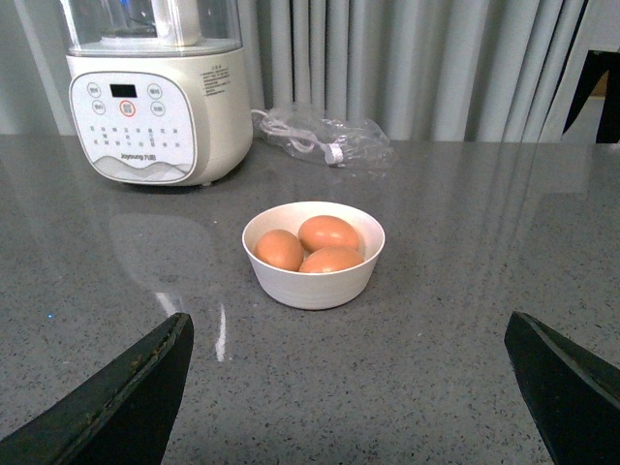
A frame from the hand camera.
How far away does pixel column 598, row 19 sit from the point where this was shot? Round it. 62 centimeters
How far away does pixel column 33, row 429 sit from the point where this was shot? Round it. 6 centimeters
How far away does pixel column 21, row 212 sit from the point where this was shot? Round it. 47 centimeters
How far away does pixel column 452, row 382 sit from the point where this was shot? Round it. 25 centimeters
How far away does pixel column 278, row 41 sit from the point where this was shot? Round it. 65 centimeters
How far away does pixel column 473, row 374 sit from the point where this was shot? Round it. 26 centimeters
